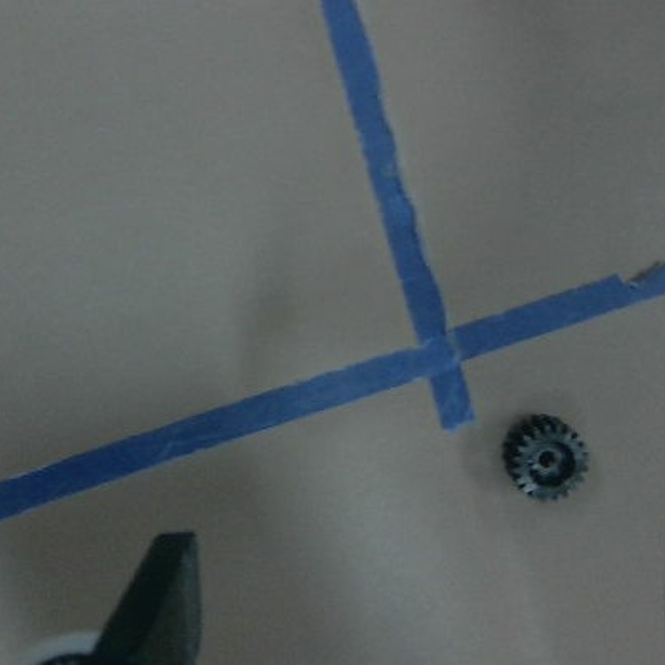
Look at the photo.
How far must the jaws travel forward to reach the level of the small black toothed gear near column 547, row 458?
That'd be 6 centimetres.
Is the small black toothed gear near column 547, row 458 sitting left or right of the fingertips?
Right, judging by the image.
